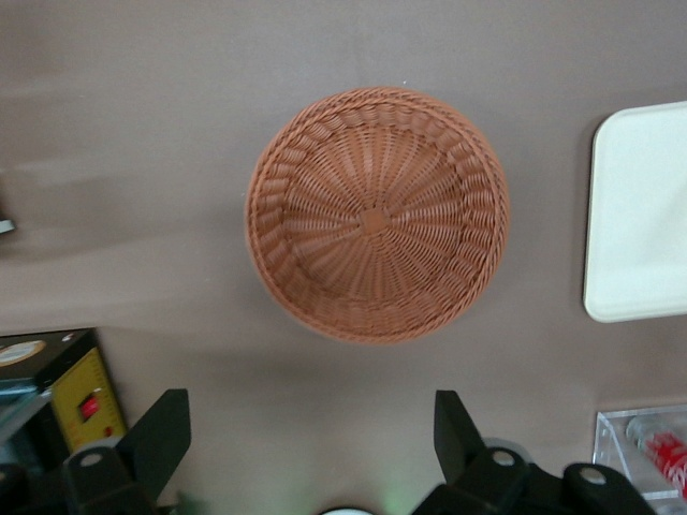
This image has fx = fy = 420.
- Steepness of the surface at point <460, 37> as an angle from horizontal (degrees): 0
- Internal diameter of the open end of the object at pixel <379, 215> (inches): 10.8
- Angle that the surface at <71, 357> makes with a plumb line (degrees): 0
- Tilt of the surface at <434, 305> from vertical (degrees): 37
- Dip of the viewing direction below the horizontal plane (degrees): 72
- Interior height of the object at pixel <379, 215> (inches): 1.9
